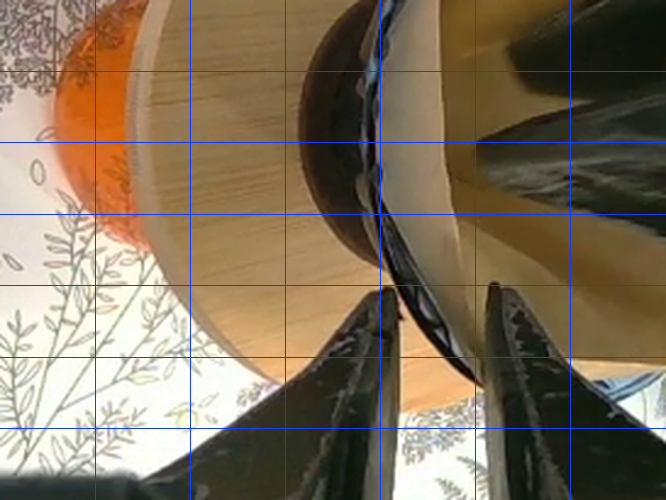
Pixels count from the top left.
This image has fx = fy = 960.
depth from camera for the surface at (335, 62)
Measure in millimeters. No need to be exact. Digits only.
182
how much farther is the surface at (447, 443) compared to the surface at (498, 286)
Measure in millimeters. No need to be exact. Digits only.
244
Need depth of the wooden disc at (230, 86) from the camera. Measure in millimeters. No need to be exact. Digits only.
177
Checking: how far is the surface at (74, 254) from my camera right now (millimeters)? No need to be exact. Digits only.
309
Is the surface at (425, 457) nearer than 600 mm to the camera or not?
yes
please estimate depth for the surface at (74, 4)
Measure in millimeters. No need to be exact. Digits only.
302
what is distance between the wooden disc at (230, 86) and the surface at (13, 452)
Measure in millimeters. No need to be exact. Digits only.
175
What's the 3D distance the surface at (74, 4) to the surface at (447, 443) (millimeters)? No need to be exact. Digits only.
217
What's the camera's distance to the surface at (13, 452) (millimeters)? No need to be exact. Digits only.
306
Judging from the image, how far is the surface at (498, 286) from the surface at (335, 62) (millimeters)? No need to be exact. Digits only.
61
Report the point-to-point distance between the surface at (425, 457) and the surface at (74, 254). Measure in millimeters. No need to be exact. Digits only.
161
